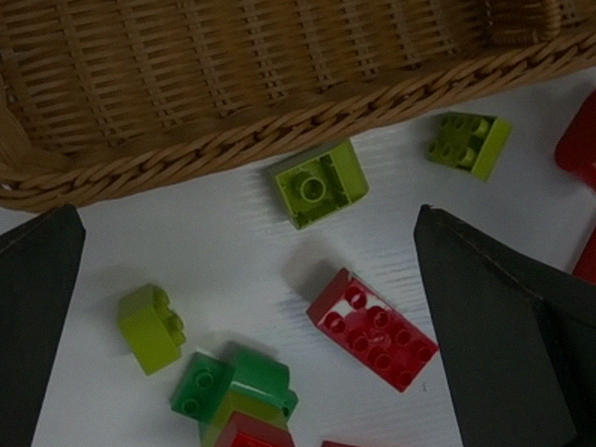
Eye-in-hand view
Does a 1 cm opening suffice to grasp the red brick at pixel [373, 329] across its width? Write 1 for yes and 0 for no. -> 0
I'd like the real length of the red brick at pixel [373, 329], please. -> Approx. 6.7 cm.
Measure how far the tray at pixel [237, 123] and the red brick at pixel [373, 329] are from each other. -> Approx. 12.8 cm.
